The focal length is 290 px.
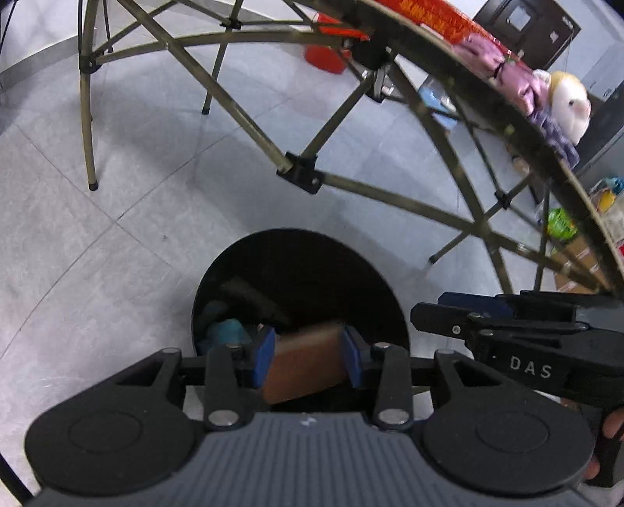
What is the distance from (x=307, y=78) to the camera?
1183 mm

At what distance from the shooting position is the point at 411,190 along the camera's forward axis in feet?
3.279

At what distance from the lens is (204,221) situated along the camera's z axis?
587mm

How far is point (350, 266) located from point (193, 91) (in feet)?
2.877

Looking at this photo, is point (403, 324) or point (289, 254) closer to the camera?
point (403, 324)

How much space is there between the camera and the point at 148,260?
49.3cm

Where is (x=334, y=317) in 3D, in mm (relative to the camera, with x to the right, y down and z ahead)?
(33, 72, 378)

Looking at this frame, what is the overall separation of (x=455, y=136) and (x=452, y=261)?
123.9 cm

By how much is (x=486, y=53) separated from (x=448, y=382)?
324 mm

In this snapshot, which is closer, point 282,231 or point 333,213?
point 282,231

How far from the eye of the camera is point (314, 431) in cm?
5.5

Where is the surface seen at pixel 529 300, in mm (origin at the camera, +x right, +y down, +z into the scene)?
(146, 25, 152)

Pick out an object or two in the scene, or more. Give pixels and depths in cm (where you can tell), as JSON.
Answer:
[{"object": "plush toy", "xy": [569, 105]}, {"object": "round black bin", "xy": [300, 249], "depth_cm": 32.5}, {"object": "orange-brown sponge", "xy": [306, 362]}, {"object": "red box", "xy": [429, 12]}]

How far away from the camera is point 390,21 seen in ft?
0.349

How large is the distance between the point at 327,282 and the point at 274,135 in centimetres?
65.3

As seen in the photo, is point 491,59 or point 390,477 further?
point 491,59

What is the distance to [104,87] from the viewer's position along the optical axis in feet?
2.173

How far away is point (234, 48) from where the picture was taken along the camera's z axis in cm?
110.3
